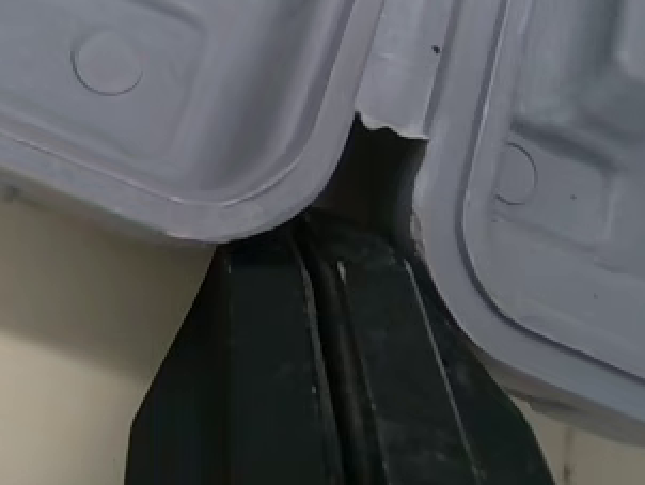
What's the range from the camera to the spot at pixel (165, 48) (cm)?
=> 9.4
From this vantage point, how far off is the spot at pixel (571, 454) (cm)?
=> 11.2
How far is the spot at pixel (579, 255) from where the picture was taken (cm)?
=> 10.2
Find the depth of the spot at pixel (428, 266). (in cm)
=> 8.0
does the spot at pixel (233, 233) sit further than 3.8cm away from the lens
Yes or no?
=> Yes.
